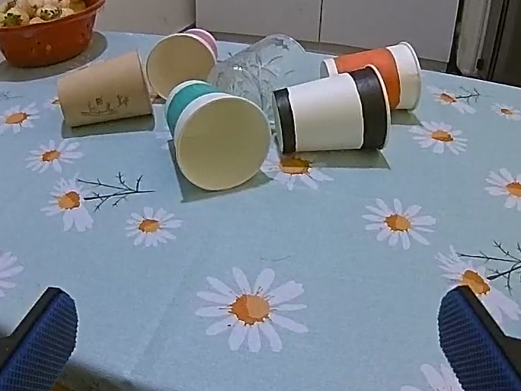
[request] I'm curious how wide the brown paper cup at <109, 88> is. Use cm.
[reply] 5.8 cm
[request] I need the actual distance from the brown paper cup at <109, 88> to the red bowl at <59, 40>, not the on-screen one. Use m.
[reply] 0.203 m
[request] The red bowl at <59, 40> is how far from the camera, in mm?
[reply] 558 mm
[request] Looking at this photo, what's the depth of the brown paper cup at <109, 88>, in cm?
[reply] 42.0 cm
